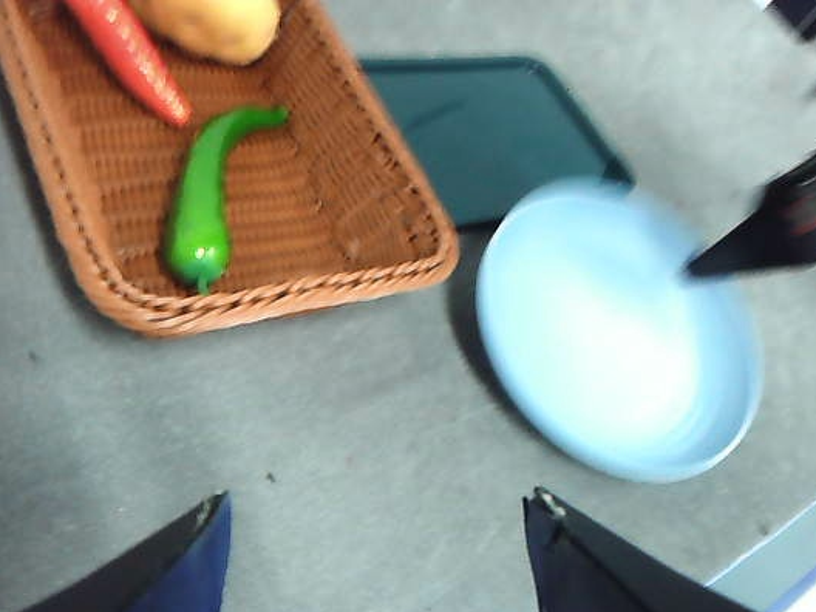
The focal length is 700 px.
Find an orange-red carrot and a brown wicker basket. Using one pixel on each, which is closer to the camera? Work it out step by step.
Orange-red carrot: at (129, 59), depth ≈ 38.4 cm
Brown wicker basket: at (385, 280), depth ≈ 34.5 cm
Compare the depths: 34.5 < 38.4
Answer: brown wicker basket
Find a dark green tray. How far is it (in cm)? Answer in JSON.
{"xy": [492, 130], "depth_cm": 54.3}
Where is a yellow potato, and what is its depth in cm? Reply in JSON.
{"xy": [207, 23], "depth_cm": 41.3}
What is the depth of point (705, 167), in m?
0.65
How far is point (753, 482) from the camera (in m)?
0.47
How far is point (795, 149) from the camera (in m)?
0.74
